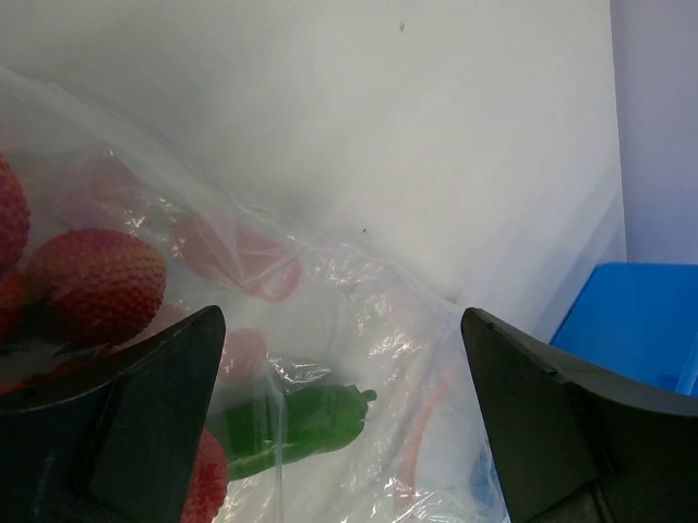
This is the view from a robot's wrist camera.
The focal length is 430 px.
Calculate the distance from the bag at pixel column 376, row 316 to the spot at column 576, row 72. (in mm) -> 301 millimetres
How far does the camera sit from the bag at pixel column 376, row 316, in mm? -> 252 millimetres
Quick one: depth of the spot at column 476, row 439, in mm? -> 379 millimetres
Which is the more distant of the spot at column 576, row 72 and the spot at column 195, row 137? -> The spot at column 576, row 72
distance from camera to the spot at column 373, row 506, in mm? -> 290 millimetres
